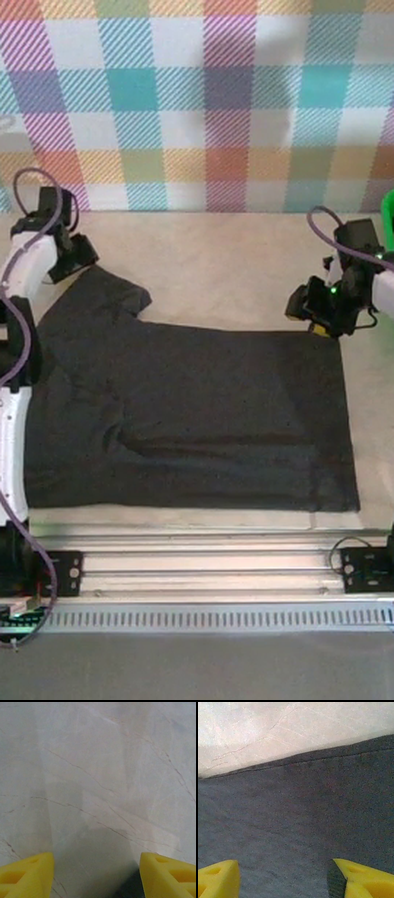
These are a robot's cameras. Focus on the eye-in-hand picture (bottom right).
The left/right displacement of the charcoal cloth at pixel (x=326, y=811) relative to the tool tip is 38mm right.
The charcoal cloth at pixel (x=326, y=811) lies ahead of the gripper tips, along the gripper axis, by 88mm.
